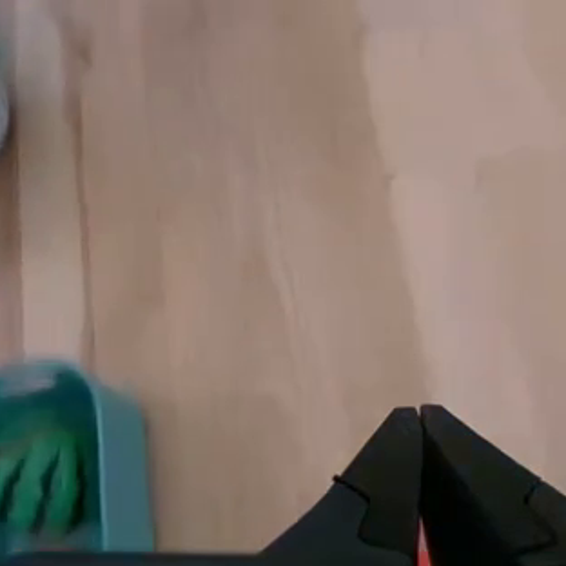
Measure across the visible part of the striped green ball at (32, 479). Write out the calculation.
Real size ≈ 5.4 cm
Endpoints: (32, 418), (32, 534)
Size in the image = 534 − 418 = 116 px
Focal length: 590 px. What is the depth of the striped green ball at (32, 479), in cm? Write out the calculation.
Depth = focal length × real size / size in the image = 590 × 5.4 / 116 = 27.5 cm
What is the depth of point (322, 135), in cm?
34.1
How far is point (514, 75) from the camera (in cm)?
32.7
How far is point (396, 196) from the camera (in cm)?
32.4
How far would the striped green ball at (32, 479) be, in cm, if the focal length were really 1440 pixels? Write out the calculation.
Depth = focal length × real size / size in the image = 1440 × 5.4 / 116 = 67.0 cm
